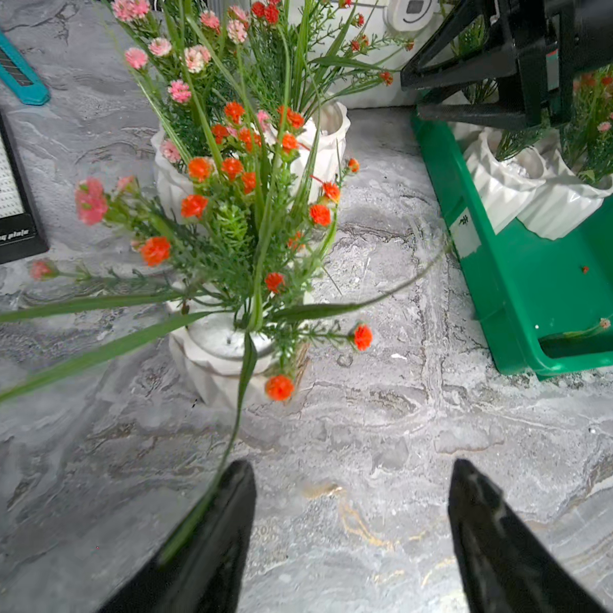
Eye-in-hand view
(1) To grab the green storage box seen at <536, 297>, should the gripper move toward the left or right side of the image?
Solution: right
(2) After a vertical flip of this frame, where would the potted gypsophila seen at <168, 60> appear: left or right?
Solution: left
